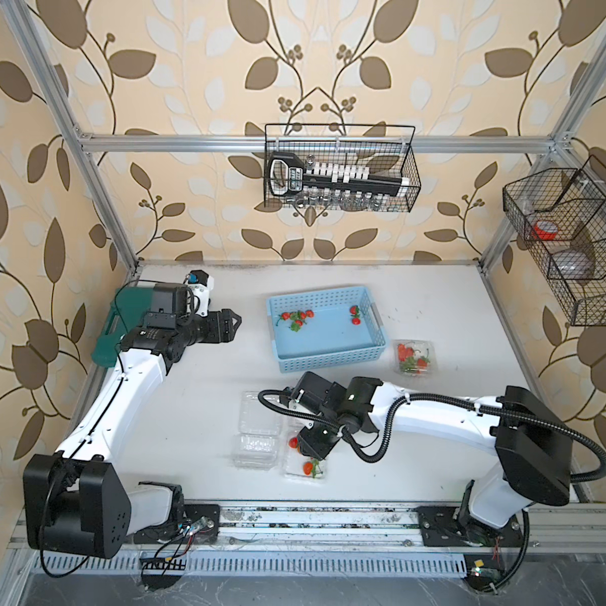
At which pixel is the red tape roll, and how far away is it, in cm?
(546, 230), 82.8 cm
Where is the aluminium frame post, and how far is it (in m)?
(16, 12), 0.730 m
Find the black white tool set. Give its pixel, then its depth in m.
(314, 185), 0.880 m
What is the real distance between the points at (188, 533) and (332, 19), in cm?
107.6
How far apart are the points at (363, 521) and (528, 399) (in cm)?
46.7
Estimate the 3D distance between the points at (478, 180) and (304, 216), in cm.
49.9
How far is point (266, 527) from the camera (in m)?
0.764
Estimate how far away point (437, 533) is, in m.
0.740
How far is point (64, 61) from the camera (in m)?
0.823
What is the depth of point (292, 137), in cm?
94.2
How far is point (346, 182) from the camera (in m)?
0.839
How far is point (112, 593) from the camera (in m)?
0.690
